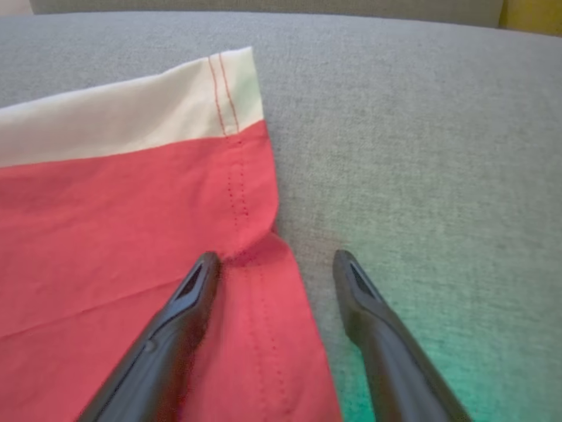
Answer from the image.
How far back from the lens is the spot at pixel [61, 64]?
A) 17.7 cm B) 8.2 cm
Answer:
A)
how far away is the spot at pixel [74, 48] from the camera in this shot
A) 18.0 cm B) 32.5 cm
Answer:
A)
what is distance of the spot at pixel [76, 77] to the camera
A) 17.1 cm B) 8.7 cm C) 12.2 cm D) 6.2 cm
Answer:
A)
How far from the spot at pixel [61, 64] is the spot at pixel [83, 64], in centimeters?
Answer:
1.6 cm
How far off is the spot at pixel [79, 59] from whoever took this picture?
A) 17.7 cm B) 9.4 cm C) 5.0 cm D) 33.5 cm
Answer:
A)
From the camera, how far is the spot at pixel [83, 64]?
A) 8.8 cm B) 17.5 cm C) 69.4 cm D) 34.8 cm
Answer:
B)
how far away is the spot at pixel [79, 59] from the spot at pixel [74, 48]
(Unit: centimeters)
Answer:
1.0 cm
